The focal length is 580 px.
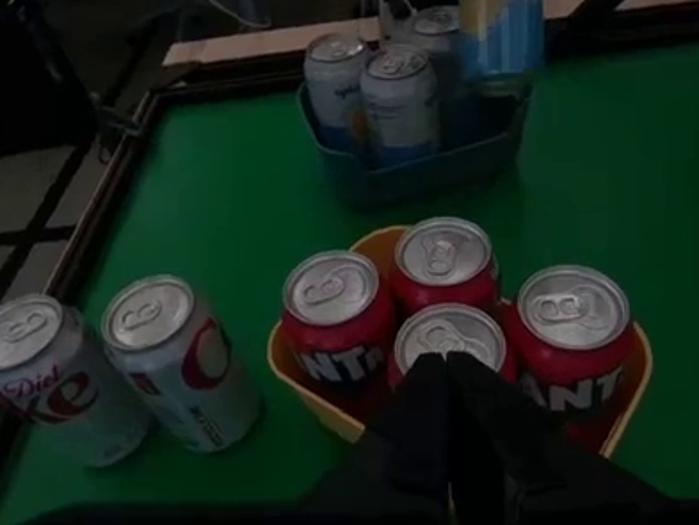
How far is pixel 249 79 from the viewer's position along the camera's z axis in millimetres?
761

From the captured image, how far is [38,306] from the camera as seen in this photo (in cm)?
35.9

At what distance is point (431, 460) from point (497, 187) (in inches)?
20.10

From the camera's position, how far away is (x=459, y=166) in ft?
1.75

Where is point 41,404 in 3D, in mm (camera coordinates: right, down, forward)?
(-182, 84, 348)

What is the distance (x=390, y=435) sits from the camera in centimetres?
7.1

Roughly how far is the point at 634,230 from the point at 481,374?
0.45 m

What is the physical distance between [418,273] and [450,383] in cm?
23.6

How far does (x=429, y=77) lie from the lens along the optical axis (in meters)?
0.48

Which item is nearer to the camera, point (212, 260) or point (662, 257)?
point (662, 257)

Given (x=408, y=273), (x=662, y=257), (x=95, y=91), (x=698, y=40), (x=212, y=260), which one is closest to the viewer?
(x=408, y=273)

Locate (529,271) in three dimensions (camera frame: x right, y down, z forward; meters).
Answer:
(0.149, 0.007, 0.471)

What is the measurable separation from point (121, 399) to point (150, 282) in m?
0.09

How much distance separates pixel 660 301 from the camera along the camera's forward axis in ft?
1.40

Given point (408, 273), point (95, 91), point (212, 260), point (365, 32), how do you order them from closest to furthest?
point (408, 273)
point (212, 260)
point (365, 32)
point (95, 91)

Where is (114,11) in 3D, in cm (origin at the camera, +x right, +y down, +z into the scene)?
(-132.6, -142.0, 338.3)

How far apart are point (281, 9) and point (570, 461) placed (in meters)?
3.11

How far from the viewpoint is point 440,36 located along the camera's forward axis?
0.61 metres

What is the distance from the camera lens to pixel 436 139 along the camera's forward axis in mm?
526

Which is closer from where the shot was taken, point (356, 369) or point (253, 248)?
point (356, 369)

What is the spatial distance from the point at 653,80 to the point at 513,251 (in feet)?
1.01

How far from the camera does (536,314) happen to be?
289mm

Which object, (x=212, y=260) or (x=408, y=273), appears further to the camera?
(x=212, y=260)
